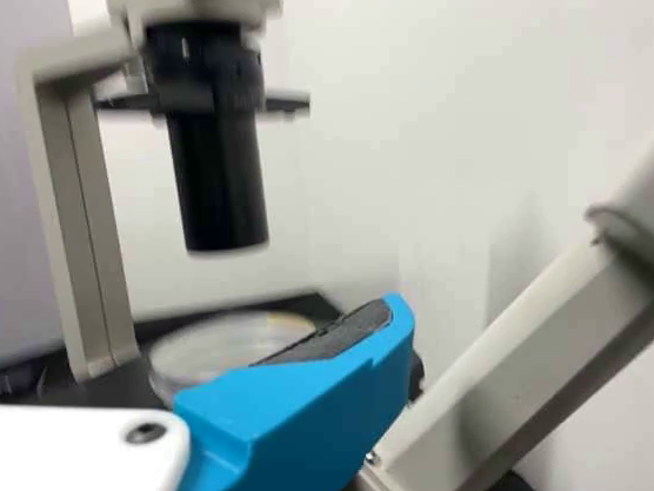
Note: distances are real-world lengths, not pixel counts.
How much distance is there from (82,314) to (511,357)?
0.299 m

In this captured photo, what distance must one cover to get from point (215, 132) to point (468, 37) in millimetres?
262

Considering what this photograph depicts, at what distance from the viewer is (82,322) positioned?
14.76 inches

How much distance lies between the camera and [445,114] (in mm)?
476

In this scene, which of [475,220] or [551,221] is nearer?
[551,221]

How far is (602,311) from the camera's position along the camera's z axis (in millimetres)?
174

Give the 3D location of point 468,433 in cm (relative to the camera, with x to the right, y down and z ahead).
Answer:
(5.4, 7.2, 20.3)

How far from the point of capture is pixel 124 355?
15.58 inches

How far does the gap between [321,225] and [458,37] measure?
495mm

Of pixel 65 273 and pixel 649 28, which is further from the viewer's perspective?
pixel 65 273

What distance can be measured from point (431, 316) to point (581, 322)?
391 millimetres

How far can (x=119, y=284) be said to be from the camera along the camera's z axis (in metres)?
0.396

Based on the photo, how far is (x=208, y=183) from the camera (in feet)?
0.870

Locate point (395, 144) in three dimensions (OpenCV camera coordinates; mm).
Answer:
(76, -112, 584)

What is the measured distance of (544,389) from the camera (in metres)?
0.187

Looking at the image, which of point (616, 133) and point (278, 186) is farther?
point (278, 186)

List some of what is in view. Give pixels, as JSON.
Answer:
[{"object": "dish", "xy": [219, 347]}]

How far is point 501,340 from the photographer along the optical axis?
0.637 ft
